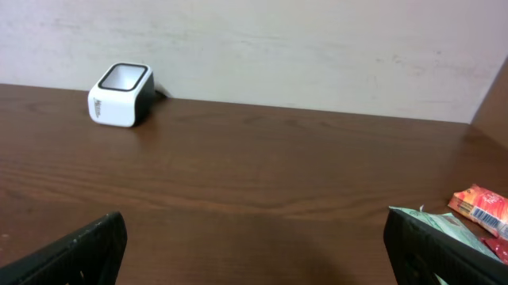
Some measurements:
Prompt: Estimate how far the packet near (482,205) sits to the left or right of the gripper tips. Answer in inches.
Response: 12 in to the right, more or less.

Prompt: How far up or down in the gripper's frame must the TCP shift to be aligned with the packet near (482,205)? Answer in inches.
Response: It's 6 in down.

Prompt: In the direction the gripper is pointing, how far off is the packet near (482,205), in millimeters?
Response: 201 mm ahead.

